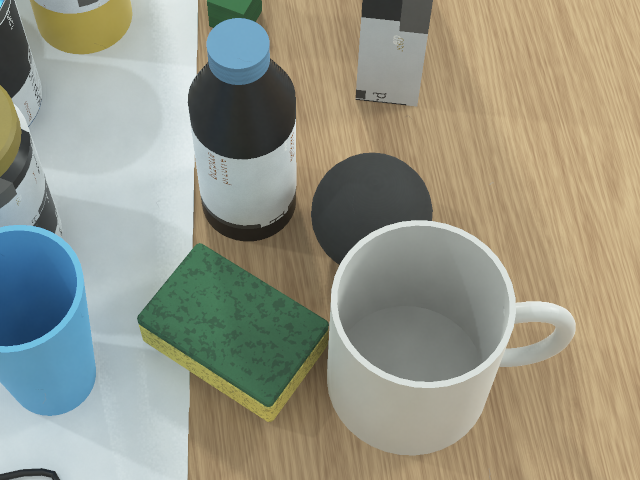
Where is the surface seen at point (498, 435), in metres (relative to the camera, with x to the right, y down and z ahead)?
(0.095, 0.104, 0.660)

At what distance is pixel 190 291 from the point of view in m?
0.662

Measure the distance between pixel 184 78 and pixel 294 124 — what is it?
0.143m

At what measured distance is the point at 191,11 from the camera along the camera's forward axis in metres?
0.786

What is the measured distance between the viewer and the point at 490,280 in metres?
0.615

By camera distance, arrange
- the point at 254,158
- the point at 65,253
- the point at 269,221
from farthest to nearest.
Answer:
the point at 269,221 → the point at 254,158 → the point at 65,253

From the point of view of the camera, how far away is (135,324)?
684mm

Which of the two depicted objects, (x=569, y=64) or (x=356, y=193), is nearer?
(x=356, y=193)

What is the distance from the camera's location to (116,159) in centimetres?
73.4

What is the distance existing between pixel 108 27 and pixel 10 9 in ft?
0.318

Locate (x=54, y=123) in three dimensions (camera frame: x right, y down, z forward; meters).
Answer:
(-0.159, -0.070, 0.745)

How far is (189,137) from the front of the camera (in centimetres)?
74.2

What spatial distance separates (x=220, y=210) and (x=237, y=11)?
0.465 ft

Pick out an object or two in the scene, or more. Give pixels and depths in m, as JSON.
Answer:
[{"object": "sponge", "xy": [234, 331], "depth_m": 0.651}, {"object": "ball", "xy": [365, 200], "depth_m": 0.651}]

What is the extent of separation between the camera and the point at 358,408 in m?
0.623

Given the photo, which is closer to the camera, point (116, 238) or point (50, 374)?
point (50, 374)

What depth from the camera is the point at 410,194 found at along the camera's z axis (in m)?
0.658

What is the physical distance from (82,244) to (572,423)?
0.289m
